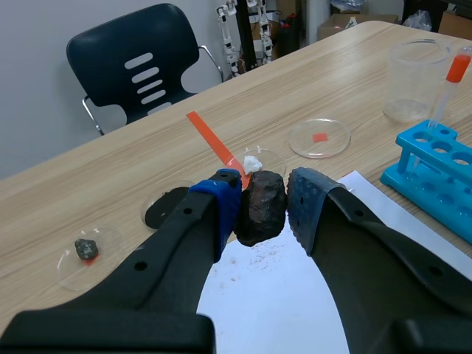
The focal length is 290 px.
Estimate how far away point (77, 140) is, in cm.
118.8
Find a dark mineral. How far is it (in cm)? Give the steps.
Pixel: (261, 220)
Endpoints: (255, 244), (271, 171)
Size in the image = √((271 − 255)² + (244 − 171)²) = 75 px
True size ≈ 3.7 cm
Distance from the camera = focal length × true size ÷ size in the image = 290 × 3.7 ÷ 75 = 14.3 cm
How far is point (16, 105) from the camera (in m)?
1.028
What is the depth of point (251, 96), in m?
0.574
